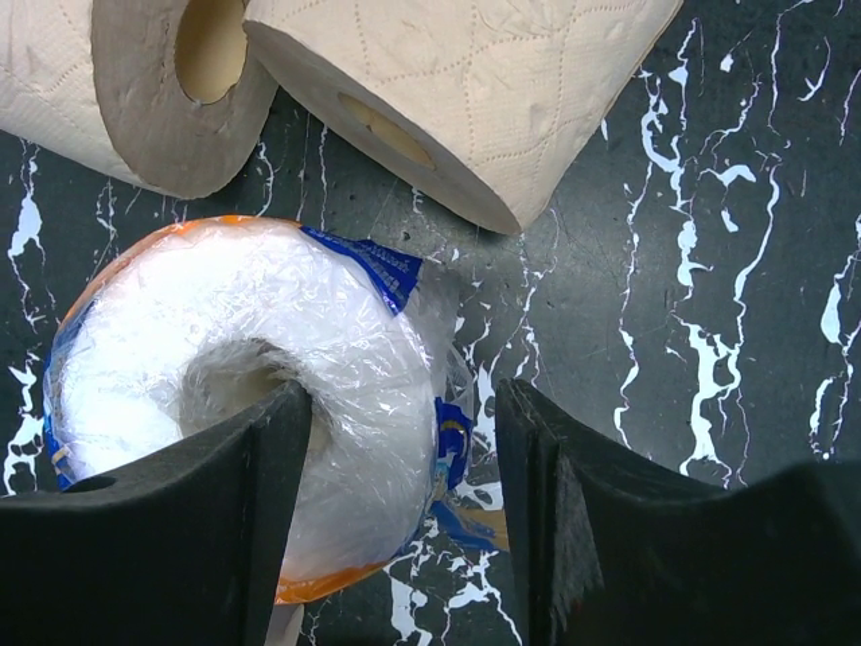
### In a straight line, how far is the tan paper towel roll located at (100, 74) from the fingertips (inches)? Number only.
4.5

